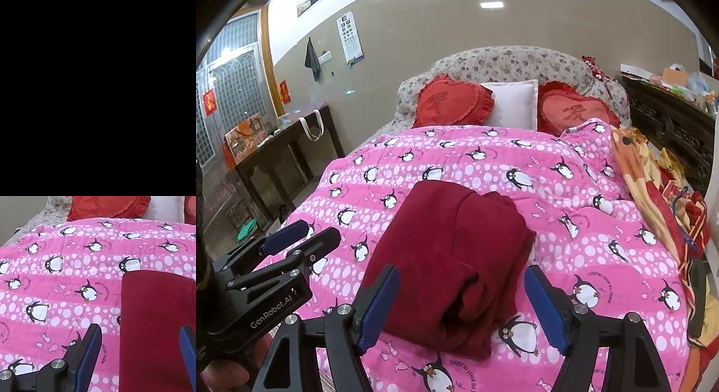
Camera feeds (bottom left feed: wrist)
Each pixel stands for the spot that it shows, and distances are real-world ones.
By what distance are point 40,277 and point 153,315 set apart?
299 millimetres

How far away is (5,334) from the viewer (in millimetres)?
330

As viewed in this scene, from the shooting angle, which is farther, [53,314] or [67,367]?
[53,314]

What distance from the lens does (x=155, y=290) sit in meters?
0.30

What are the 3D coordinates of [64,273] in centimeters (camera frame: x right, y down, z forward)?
(-8.2, -4.8, 43.8)

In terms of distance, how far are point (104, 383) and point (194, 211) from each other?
37.05 inches

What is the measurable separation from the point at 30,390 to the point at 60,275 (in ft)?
1.25

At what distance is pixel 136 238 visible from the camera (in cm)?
46.9

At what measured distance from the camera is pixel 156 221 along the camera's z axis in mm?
547

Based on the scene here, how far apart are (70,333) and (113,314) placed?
0.09 metres

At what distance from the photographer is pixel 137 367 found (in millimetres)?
207

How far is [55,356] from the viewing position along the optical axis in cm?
29.0

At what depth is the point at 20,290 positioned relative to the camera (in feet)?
1.34

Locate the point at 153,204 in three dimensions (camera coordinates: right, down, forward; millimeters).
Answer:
(251, -436, 783)

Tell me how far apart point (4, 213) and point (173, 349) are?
178.1cm

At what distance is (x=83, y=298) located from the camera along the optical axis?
0.39 m

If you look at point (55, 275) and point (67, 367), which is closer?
point (67, 367)

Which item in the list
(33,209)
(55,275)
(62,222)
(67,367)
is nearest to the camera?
(67,367)

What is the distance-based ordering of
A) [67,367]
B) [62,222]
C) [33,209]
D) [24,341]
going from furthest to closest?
1. [33,209]
2. [62,222]
3. [24,341]
4. [67,367]

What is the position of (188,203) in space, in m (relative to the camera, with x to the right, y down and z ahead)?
(0.474, -0.499, 0.825)

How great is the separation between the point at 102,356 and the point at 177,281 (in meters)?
0.18

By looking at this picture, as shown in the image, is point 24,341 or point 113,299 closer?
point 24,341

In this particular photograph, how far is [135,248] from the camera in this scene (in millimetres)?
431
